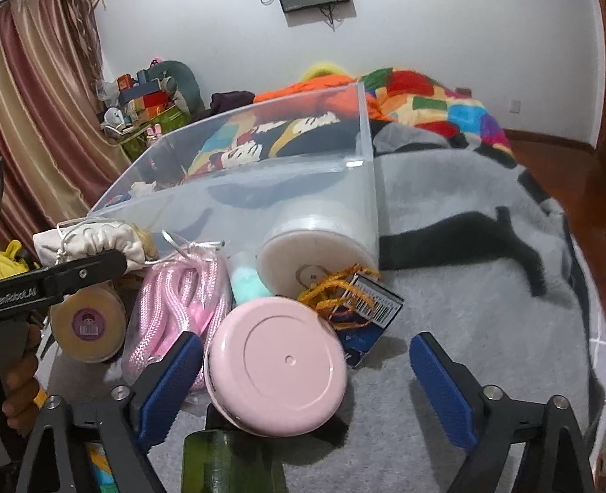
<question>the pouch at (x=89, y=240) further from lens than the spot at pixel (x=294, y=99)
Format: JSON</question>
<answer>{"result": false}</answer>
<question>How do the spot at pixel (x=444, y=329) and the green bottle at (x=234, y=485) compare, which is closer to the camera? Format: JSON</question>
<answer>{"result": "green bottle at (x=234, y=485)"}</answer>
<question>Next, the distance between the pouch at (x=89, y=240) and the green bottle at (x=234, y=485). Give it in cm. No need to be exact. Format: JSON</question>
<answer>{"result_cm": 17}</answer>
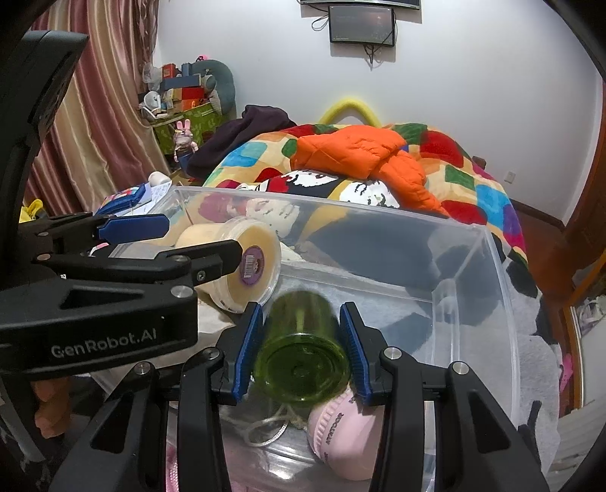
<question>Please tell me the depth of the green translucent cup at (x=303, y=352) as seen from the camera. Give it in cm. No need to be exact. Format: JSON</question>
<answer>{"result_cm": 8}</answer>
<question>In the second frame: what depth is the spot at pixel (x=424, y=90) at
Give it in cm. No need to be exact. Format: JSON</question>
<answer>{"result_cm": 106}</answer>
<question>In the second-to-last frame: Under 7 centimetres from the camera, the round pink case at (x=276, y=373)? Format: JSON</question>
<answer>{"result": false}</answer>
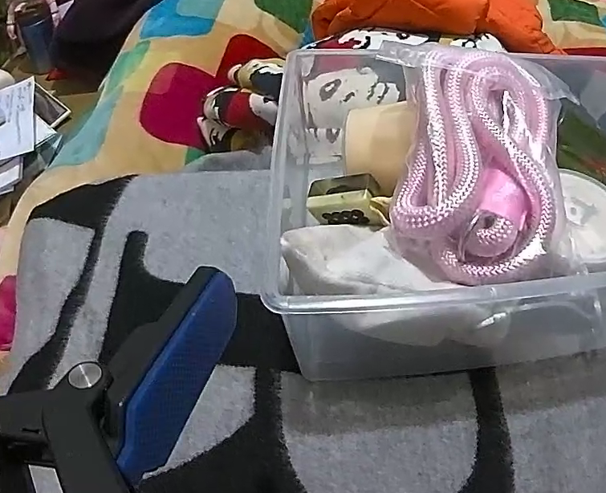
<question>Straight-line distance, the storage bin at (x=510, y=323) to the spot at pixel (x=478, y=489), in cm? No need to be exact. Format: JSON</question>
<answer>{"result_cm": 7}</answer>
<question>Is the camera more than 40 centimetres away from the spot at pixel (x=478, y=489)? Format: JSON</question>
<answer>{"result": false}</answer>
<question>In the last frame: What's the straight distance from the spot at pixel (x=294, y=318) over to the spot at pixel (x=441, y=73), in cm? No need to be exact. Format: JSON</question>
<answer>{"result_cm": 12}</answer>
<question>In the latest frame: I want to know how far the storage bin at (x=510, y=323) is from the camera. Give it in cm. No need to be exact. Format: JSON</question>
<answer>{"result_cm": 18}</answer>
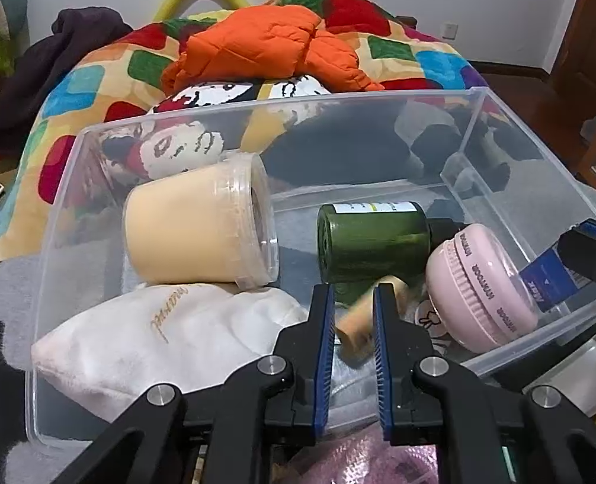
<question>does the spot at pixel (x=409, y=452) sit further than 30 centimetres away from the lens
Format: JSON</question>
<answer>{"result": false}</answer>
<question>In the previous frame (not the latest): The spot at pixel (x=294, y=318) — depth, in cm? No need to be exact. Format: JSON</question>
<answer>{"result_cm": 17}</answer>
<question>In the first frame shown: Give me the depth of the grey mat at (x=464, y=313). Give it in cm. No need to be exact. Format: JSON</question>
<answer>{"result_cm": 14}</answer>
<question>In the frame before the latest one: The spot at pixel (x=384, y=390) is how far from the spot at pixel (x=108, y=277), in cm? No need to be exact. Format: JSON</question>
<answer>{"result_cm": 15}</answer>
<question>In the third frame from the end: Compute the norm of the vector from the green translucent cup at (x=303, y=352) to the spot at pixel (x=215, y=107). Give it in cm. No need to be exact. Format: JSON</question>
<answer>{"result_cm": 179}</answer>
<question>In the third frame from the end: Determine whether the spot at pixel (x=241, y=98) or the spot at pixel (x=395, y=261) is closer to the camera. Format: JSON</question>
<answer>{"result": "spot at pixel (x=395, y=261)"}</answer>
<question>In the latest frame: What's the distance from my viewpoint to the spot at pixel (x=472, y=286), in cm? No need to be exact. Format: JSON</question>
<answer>{"result_cm": 14}</answer>
